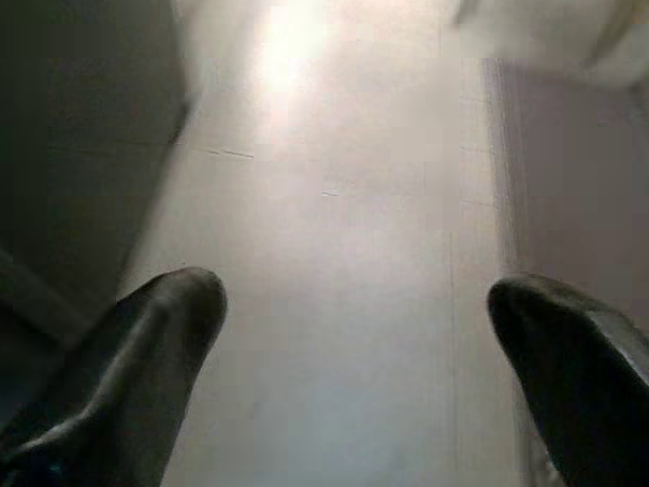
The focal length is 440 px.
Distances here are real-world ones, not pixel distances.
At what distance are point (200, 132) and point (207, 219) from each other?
204mm

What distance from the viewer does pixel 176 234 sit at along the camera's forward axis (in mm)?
808

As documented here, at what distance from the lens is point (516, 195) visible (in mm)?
968

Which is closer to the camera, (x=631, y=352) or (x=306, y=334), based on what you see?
(x=631, y=352)

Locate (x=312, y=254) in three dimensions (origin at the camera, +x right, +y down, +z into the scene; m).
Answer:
(-0.023, 0.021, 0.825)

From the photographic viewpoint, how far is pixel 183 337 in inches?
3.22

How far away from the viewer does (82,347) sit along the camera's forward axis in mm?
65

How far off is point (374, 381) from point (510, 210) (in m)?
0.490

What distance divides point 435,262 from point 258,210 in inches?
14.23

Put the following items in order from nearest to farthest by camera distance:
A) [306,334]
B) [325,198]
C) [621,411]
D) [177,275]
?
[621,411] < [177,275] < [306,334] < [325,198]

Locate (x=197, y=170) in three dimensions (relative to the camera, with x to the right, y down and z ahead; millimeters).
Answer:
(-253, -145, 866)

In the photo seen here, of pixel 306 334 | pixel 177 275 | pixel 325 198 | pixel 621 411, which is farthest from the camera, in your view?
pixel 325 198

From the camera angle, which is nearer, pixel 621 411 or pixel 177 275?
pixel 621 411

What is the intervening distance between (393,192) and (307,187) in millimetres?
181

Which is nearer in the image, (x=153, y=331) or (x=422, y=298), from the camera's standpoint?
(x=153, y=331)

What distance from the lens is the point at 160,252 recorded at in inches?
31.22

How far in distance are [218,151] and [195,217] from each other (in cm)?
15.8

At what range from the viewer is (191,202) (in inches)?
32.94

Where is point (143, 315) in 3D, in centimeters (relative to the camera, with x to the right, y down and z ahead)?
(-3.1, 1.2, 7.3)

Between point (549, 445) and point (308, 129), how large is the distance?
0.919 metres

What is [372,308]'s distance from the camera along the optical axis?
31.31 inches

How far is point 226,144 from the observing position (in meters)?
0.901

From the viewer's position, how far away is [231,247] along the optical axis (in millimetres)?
810
